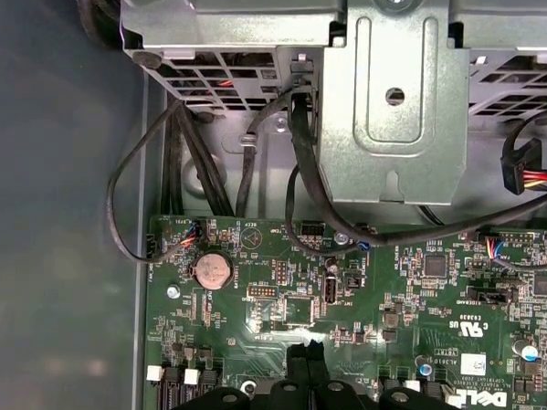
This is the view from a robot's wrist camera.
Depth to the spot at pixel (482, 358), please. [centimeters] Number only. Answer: 19.4
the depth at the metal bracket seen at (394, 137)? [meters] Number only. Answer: 0.119
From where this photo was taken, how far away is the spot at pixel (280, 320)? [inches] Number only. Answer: 8.0
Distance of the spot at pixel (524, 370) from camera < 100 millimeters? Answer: no
